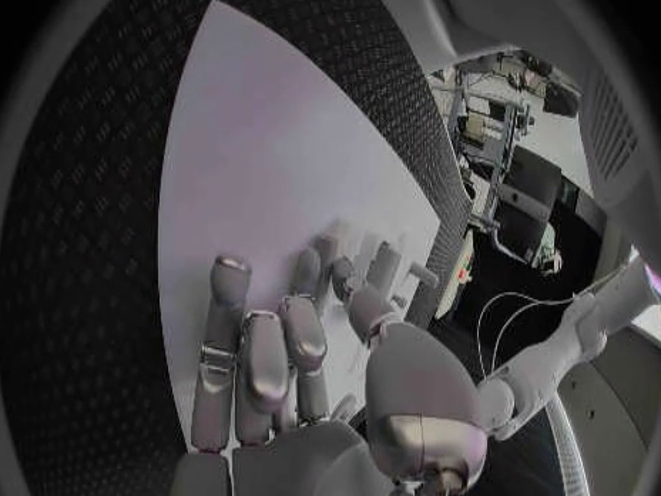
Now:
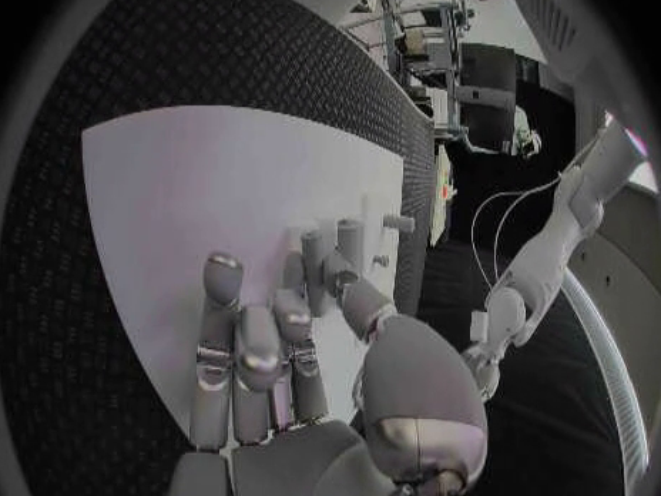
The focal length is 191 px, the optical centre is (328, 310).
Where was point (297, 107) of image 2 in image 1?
[371, 113]
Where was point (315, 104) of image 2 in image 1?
[386, 123]
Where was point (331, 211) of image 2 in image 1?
[370, 226]
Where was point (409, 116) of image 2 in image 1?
[455, 184]
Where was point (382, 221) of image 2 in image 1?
[410, 266]
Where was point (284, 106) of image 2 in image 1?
[362, 105]
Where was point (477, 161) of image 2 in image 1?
[498, 261]
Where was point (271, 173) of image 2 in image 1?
[334, 155]
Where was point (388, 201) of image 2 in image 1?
[419, 251]
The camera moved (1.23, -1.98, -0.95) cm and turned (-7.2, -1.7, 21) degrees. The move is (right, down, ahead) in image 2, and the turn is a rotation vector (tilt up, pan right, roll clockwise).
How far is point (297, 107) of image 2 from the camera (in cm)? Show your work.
Match in image 1: (371, 113)
Lens distortion: too large to triangulate
Estimated depth ≈ 11.1 cm
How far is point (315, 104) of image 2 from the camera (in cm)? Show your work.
Match in image 1: (386, 123)
Lens distortion: too large to triangulate
Estimated depth ≈ 12.3 cm
